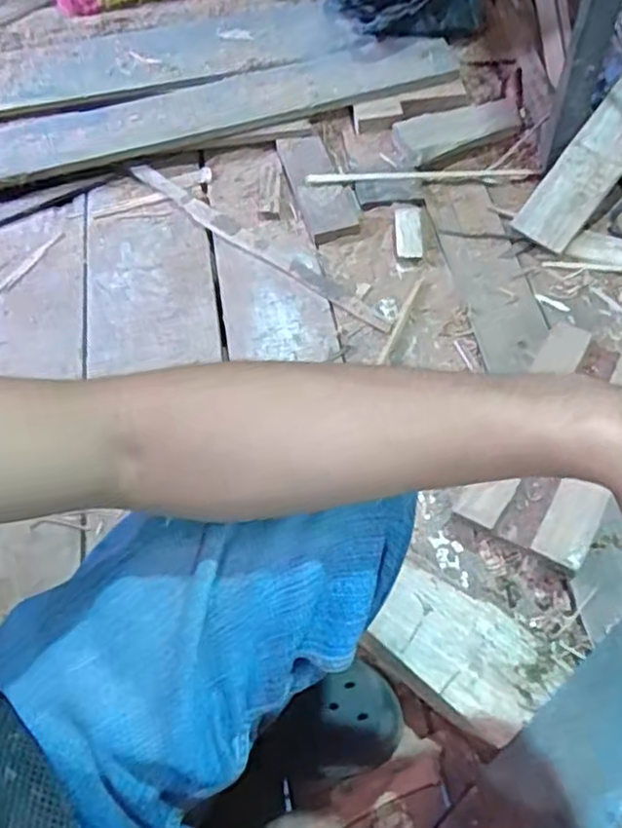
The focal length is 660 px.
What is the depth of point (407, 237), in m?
0.97
